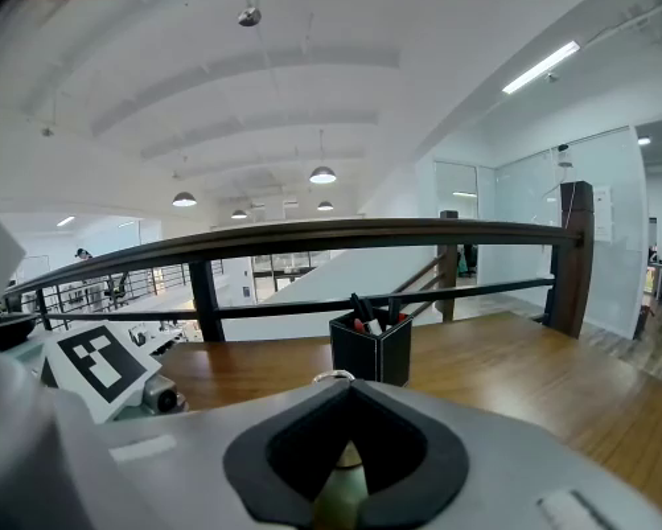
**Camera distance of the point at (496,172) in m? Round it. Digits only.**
3.0

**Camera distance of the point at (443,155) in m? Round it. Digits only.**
3.0

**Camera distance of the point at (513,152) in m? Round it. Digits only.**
2.4

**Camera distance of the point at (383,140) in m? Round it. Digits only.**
3.6

